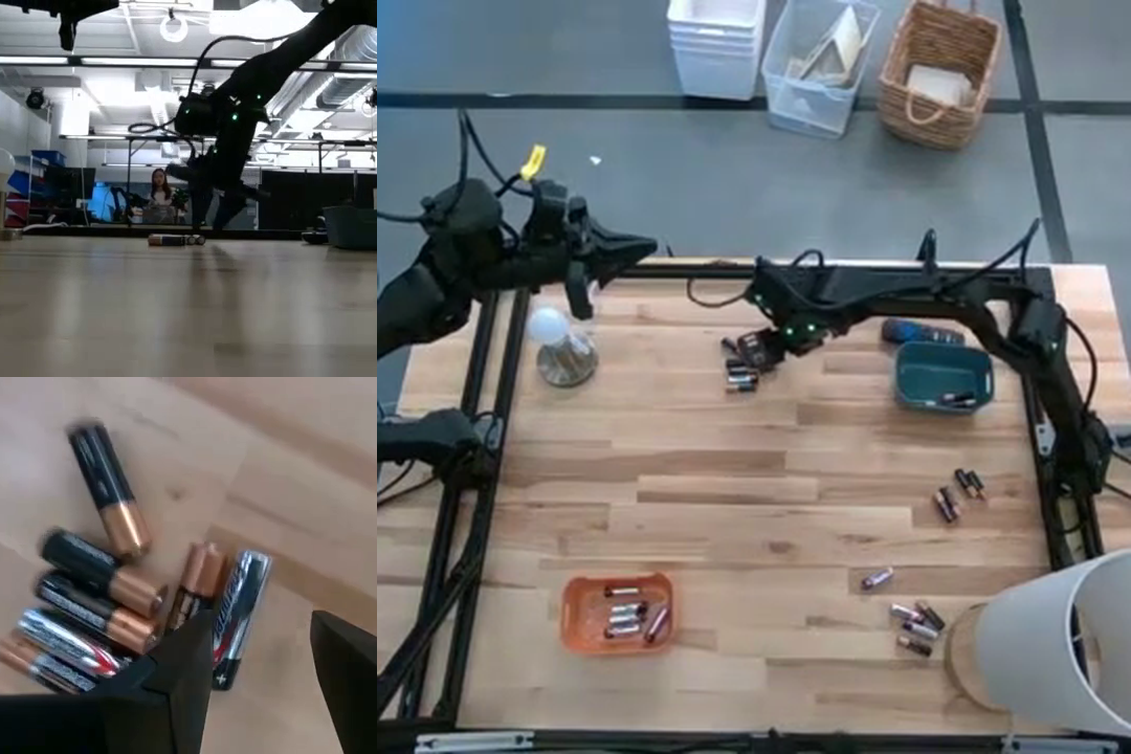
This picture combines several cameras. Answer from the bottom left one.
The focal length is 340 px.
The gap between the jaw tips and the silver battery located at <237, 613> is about 13 mm.
